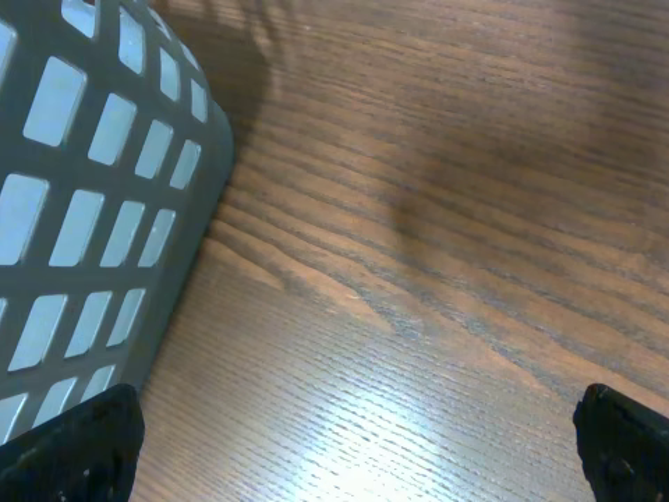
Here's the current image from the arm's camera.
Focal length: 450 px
**How far is the grey basket at pixel column 31, row 251 located from the spot at pixel column 64, row 278? (in centimeters)**
About 1.8 centimeters.

**At what distance from the camera does the spot at pixel column 340, row 426 appear? (in centimeters)**
About 21.2 centimeters.

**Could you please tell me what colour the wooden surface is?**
Brown

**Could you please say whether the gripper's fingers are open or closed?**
The gripper's fingers are open, set wide apart.

**What's the range from the camera to the grey basket at pixel column 31, row 251? (in centimeters)**
About 12.7 centimeters.

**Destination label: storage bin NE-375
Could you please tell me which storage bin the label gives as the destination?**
The label gives storage bin NE-375.

**distance from camera to the spot at pixel column 190, row 386? (in centimeters)**
About 23.5 centimeters.

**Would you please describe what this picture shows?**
A grey plastic basket with rectangular holes sits at the left on a brown wood-grain surface, with two black gripper fingertips at the bottom corners.

